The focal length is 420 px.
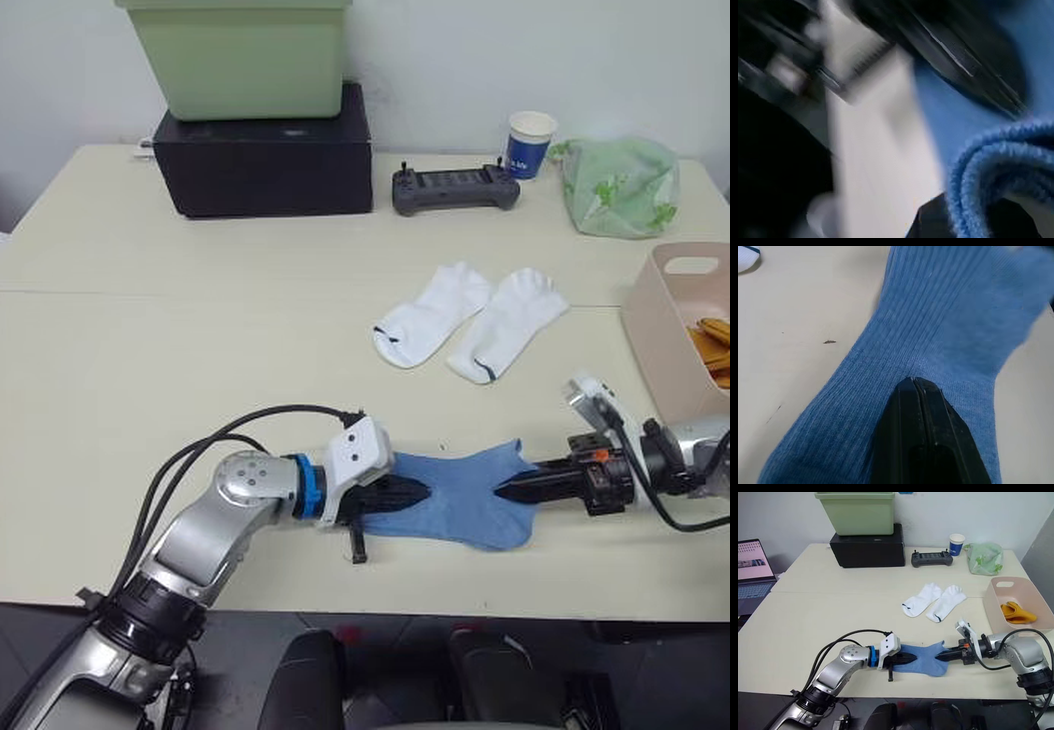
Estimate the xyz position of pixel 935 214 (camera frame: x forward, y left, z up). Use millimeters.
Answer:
(72, -7, -17)

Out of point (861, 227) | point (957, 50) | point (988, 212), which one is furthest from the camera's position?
point (861, 227)

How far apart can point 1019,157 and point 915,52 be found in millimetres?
115

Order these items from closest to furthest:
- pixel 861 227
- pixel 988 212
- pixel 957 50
pixel 988 212
pixel 957 50
pixel 861 227

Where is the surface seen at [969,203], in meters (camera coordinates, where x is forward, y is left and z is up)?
(0.067, -0.012, -0.014)

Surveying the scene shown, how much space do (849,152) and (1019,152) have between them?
0.638ft

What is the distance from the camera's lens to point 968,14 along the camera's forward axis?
6.61 inches

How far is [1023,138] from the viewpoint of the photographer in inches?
2.81

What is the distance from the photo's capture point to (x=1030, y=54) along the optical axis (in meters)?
0.158

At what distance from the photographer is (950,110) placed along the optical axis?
168 mm

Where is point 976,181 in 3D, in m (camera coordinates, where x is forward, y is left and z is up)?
(0.069, -0.013, -0.010)

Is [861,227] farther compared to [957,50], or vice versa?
[861,227]

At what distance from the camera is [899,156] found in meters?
0.223

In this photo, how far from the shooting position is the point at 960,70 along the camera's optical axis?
15.9 centimetres

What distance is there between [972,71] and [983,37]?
16 millimetres

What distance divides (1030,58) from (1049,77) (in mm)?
12

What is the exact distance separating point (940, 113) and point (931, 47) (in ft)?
0.086

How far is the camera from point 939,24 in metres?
0.167

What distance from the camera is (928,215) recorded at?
7.2 centimetres

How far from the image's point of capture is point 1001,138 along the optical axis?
72 millimetres

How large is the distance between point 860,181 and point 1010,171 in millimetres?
170

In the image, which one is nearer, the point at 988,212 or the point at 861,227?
the point at 988,212
